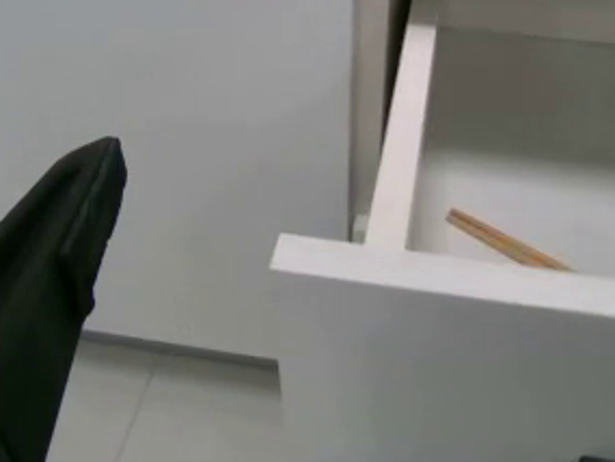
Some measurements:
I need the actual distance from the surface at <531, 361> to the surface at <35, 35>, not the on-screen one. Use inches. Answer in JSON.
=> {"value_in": 14.6}
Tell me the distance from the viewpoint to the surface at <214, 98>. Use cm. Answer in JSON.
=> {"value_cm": 46.7}
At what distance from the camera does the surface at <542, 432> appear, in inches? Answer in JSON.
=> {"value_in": 11.9}
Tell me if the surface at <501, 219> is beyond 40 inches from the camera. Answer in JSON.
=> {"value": false}
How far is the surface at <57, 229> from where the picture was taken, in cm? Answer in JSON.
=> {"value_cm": 10.4}
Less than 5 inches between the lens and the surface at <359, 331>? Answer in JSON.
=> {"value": false}
